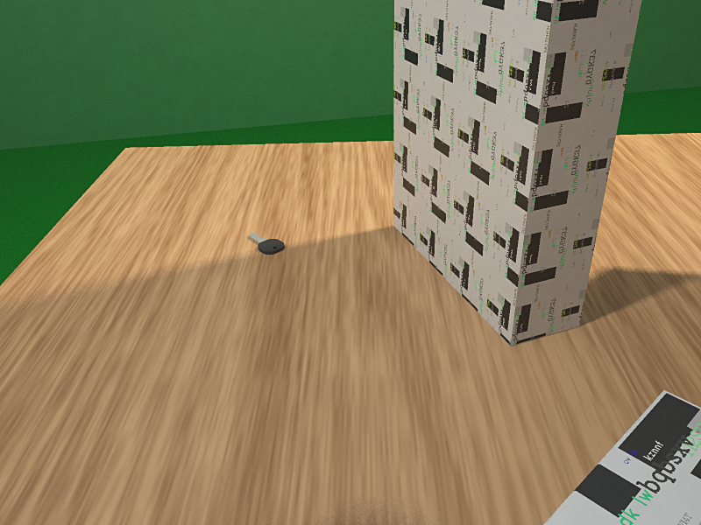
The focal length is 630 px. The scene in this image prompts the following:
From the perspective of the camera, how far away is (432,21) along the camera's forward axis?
1.375 feet

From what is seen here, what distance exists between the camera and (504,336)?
417 millimetres

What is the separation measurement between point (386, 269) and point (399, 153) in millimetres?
97

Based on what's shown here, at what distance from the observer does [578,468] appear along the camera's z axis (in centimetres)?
32.6

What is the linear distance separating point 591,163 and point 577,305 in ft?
0.339

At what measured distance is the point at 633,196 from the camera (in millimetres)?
601

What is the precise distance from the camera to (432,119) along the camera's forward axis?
1.473 ft

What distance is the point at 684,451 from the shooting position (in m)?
0.283

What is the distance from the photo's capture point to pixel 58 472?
0.334m

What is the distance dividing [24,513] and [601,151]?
364 mm

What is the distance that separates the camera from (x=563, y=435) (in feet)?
1.133

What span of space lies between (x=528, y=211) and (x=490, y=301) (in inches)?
3.34

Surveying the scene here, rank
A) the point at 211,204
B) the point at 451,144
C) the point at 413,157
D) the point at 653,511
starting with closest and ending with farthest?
1. the point at 653,511
2. the point at 451,144
3. the point at 413,157
4. the point at 211,204

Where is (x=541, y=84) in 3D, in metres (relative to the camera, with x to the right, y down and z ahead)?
(0.099, -0.093, 0.326)

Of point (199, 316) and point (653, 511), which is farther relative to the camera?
point (199, 316)

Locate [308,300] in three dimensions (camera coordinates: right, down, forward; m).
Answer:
(-0.032, 0.028, 0.467)

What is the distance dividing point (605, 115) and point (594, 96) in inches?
0.59

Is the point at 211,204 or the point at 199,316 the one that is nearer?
the point at 199,316

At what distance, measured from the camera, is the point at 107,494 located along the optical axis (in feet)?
1.054

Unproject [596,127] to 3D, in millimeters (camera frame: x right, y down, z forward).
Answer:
(137, -76, 350)

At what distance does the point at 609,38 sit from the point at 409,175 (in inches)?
8.13

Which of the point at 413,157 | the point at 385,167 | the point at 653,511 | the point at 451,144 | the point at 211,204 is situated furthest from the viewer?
the point at 385,167
